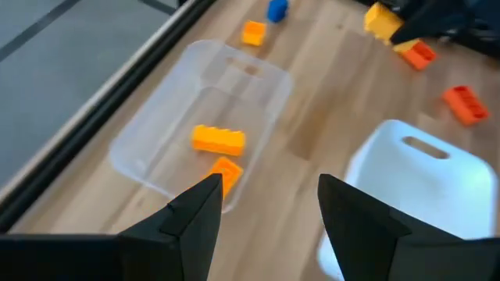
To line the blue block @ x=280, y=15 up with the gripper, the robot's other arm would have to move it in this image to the left.
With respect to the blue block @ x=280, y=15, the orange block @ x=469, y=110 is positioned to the right in the frame.
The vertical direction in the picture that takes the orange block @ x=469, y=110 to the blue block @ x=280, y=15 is up.
